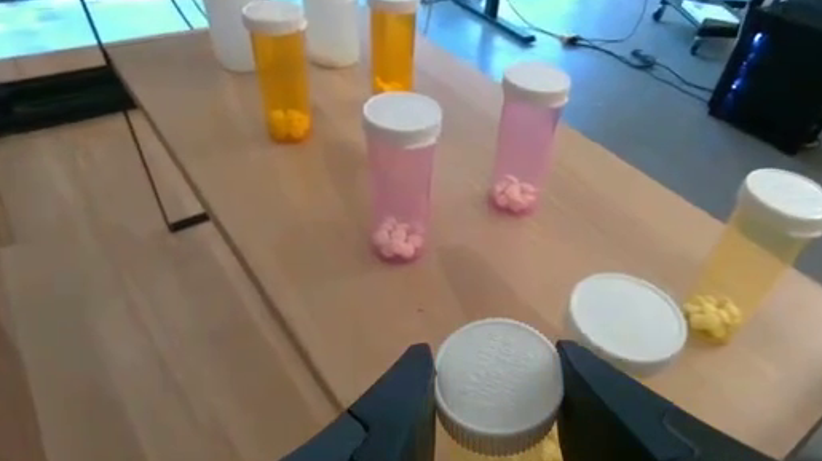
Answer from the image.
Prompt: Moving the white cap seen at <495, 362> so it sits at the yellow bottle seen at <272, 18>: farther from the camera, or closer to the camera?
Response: farther

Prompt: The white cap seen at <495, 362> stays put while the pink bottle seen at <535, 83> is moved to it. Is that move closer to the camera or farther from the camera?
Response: closer

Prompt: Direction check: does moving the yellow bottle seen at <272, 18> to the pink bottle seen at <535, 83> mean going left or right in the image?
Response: right

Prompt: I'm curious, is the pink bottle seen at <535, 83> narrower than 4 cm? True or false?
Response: True.

